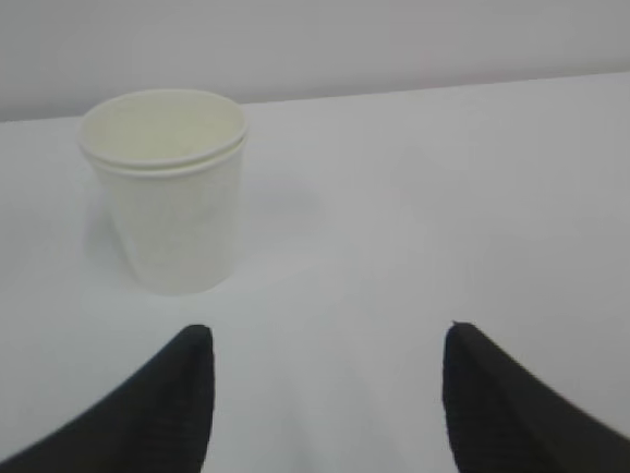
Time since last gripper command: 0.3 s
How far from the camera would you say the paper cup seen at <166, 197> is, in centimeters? 23.1
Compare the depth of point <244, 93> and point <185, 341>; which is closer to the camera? point <185, 341>
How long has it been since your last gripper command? It has been 0.3 s since my last gripper command.
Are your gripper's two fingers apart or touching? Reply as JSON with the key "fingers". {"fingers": "apart"}
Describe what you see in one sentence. A pale, cup-shaped object that is wider at the top than at the bottom stands on a plain white surface, with the two dark fingers of my gripper showing at the bottom of the view.
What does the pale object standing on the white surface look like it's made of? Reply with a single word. Paper
